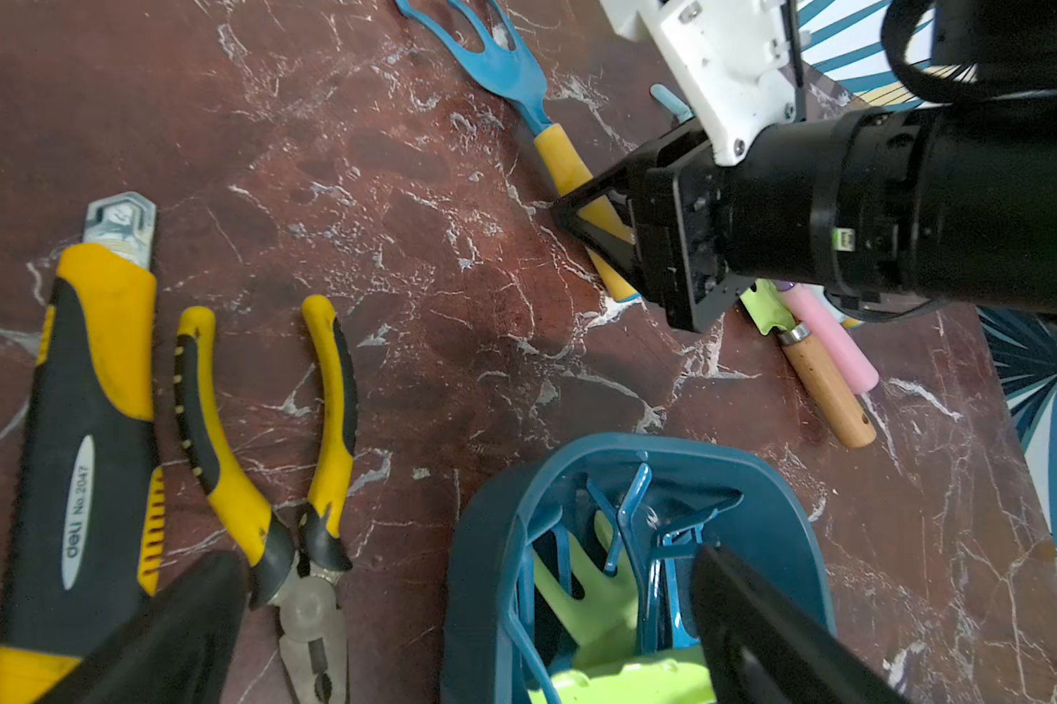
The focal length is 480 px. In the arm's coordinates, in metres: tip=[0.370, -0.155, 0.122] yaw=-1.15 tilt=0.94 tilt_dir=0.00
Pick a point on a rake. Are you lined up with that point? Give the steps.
Rake: pixel (494, 60)
Spot straight below the gripper: (340, 533)
Gap right in the picture: about 0.071 m
Gap up in the picture: about 0.240 m
Picture right, in the arm's axes = (cos(yaw), sin(yaw)) = (cos(-1.15), sin(-1.15)) = (0.408, -0.913)
Picture up, in the arm's axes = (-sin(yaw), cos(yaw)) = (0.913, 0.408)
Move = gap right * picture right + gap up * picture up = 0.071 * (0.408, -0.913) + 0.240 * (0.913, 0.408) = (0.248, 0.033) m
New position = tip + move = (0.370, -0.155) + (0.248, 0.033) = (0.618, -0.122) m
Length of the move = sqrt(0.248^2 + 0.033^2) = 0.250 m
Lined up (within 0.02 m)? 0.250 >= 0.02, so no
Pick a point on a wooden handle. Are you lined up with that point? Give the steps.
Wooden handle: pixel (825, 384)
Spot straight below the gripper: (340, 533)
Gap right in the picture: about 0.331 m
Gap up in the picture: about 0.078 m
Picture right, in the arm's axes = (cos(yaw), sin(yaw)) = (cos(-1.15), sin(-1.15)) = (0.408, -0.913)
Picture up, in the arm's axes = (-sin(yaw), cos(yaw)) = (0.913, 0.408)
Move = gap right * picture right + gap up * picture up = 0.331 * (0.408, -0.913) + 0.078 * (0.913, 0.408) = (0.206, -0.270) m
New position = tip + move = (0.370, -0.155) + (0.206, -0.270) = (0.576, -0.425) m
Length of the move = sqrt(0.206^2 + (-0.270)^2) = 0.340 m
Lined up (within 0.02 m)? 0.340 >= 0.02, so no
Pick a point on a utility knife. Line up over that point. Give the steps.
Utility knife: pixel (96, 427)
Spot straight below the gripper: (340, 533)
Gap right in the picture: about -0.078 m
Gap up in the picture: about 0.031 m
Picture right, in the arm's axes = (cos(yaw), sin(yaw)) = (cos(-1.15), sin(-1.15)) = (0.408, -0.913)
Picture up, in the arm's axes = (-sin(yaw), cos(yaw)) = (0.913, 0.408)
Move = gap right * picture right + gap up * picture up = -0.078 * (0.408, -0.913) + 0.031 * (0.913, 0.408) = (-0.004, 0.084) m
New position = tip + move = (0.370, -0.155) + (-0.004, 0.084) = (0.366, -0.071) m
Length of the move = sqrt((-0.004)^2 + 0.084^2) = 0.084 m
Already lined up (within 0.02 m)? 0.084 >= 0.02, so no
